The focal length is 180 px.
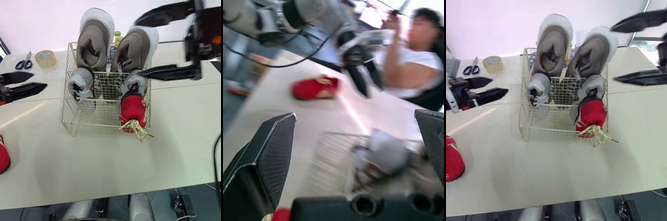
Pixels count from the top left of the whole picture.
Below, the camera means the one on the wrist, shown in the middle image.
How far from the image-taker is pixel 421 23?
94.0cm

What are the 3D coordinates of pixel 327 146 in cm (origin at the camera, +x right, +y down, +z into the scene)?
(-1.5, 9.1, 46.8)

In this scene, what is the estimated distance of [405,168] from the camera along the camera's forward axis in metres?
0.24

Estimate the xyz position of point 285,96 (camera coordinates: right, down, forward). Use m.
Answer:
(-0.140, -0.040, 0.535)

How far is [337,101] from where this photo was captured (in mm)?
604

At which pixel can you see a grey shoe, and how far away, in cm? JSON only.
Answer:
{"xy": [386, 150], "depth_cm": 24.4}

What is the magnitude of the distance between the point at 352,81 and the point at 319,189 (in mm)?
235

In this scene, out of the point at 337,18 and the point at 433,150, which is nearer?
the point at 433,150

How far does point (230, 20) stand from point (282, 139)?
1.138ft

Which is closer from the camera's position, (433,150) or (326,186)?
(433,150)

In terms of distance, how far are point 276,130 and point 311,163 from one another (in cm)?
36.1

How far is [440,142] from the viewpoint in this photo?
0.07 meters

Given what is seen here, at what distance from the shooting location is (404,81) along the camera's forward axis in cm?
90.9

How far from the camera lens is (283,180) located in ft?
0.27

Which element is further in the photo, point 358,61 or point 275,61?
point 275,61

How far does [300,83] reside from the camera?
54.5 cm

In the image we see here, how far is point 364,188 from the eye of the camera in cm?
28.3

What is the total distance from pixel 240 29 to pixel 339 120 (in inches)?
13.09
